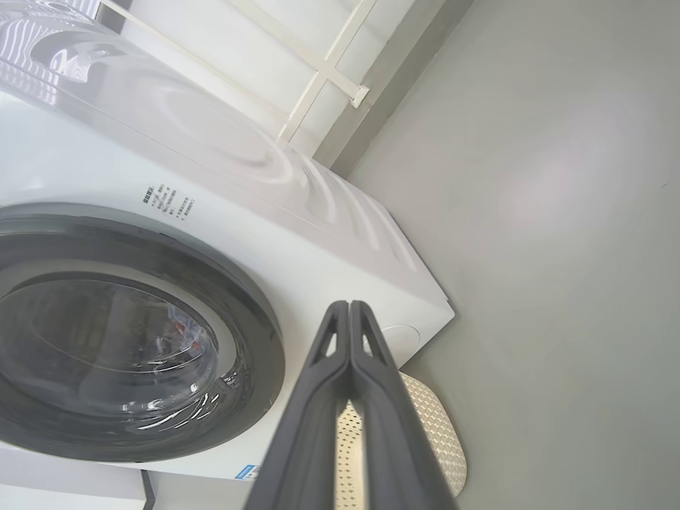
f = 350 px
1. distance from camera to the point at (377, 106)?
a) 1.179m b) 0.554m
a)
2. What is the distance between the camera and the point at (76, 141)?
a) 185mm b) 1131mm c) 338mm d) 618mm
c)
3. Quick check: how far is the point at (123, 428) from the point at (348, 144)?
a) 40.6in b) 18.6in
a)
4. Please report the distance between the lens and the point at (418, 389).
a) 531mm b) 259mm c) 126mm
a)
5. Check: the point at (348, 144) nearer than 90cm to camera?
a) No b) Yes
a)
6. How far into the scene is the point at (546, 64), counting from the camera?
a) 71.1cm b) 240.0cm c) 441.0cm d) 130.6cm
a)
